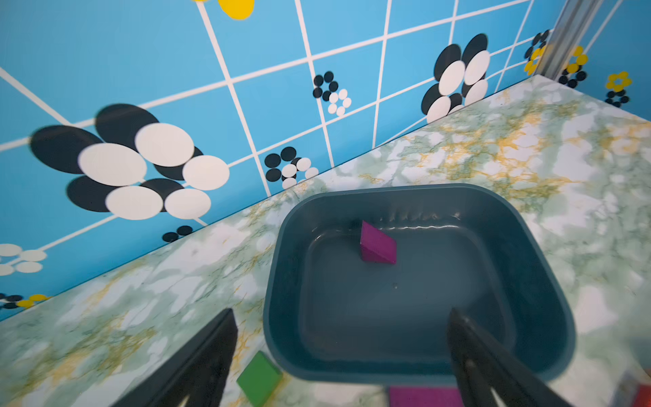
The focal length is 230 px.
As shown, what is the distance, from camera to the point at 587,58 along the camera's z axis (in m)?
0.445

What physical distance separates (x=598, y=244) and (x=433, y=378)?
258mm

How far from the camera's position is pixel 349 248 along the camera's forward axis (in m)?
0.291

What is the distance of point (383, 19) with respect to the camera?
28.9 centimetres

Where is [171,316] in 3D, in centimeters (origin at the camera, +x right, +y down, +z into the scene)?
(-19.8, 14.0, 27.2)

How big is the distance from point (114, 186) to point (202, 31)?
0.660ft

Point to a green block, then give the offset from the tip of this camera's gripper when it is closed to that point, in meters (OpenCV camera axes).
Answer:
(258, 378), offset (-0.073, 0.115, 0.119)

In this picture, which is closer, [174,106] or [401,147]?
[174,106]

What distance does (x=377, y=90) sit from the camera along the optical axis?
35.1cm

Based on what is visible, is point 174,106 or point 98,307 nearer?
point 174,106

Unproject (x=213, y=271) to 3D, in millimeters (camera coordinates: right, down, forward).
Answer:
(-162, 99, 299)

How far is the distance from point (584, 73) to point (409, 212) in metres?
0.506

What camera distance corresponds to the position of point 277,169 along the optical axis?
358 mm

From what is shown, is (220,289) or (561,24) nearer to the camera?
(220,289)

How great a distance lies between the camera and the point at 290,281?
24.4cm

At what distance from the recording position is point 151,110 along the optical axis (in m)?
0.242

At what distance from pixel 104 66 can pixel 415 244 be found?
0.360 meters

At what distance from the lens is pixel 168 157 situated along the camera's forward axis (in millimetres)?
278
